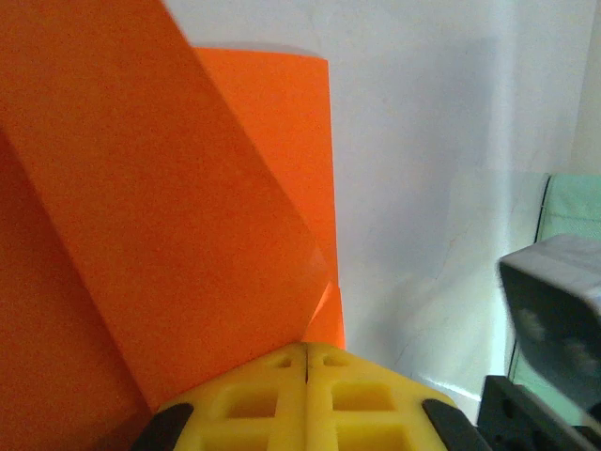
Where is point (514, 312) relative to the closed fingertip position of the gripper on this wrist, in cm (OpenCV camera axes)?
(6.6, -0.7, 2.2)

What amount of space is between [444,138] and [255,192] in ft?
0.345

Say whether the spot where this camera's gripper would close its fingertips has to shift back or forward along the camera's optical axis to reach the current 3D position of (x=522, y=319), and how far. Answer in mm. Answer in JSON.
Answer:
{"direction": "forward", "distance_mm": 19}

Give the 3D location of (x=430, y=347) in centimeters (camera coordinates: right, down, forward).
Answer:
(6.2, 5.8, 17.5)

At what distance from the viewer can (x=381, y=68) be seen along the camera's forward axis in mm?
108

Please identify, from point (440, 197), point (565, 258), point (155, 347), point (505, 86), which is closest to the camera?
point (155, 347)

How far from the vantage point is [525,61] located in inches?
9.09

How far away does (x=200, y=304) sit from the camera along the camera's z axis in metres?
0.070

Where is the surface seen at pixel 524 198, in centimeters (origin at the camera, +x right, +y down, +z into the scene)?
(17.6, -2.1, 28.9)

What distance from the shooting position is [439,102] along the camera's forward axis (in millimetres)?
141

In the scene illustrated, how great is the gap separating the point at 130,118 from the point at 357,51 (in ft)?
0.217

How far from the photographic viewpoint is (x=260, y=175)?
2.97 inches

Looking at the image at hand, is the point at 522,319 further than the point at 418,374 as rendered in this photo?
No

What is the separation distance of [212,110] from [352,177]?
50 millimetres

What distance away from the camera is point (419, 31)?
121 mm

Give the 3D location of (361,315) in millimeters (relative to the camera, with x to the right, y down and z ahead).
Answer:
(20, 29, 121)

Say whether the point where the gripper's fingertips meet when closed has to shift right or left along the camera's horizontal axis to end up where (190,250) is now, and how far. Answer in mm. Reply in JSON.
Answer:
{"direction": "left", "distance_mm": 21}

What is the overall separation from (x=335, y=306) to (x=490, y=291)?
0.188m

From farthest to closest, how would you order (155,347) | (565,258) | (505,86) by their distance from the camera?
1. (505,86)
2. (565,258)
3. (155,347)

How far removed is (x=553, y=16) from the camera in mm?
270

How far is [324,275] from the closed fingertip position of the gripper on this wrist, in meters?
0.022

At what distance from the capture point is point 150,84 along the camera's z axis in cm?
5.7

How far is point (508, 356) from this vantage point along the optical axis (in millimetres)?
342

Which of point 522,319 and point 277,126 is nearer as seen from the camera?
point 277,126

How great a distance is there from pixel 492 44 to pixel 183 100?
0.177 m

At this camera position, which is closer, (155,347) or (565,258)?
(155,347)

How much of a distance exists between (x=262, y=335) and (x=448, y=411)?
0.040 meters
